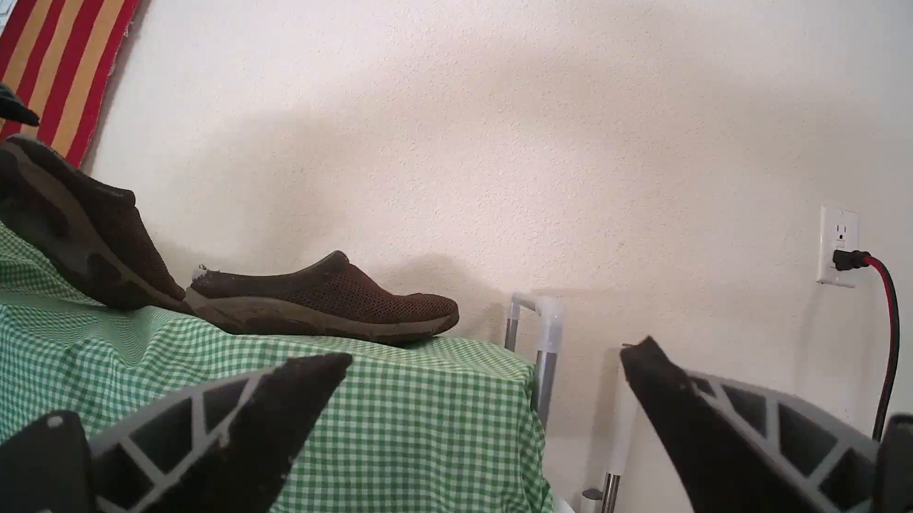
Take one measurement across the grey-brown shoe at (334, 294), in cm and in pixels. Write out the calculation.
Physical size: about 24.9 cm
Endpoints: (190, 285), (456, 303)
Apparent size = sqrt((456 - 190)^2 + (303 - 285)^2) = 267 px
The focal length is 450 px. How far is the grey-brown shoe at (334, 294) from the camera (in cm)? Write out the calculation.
Depth = focal length * physical size / apparent size = 450 * 24.9 / 267 = 42.0 cm
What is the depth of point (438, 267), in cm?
59.7
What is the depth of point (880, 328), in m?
0.588
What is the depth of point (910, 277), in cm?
59.8
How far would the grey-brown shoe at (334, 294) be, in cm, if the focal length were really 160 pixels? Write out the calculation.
Depth = focal length * physical size / apparent size = 160 * 24.9 / 267 = 14.9 cm
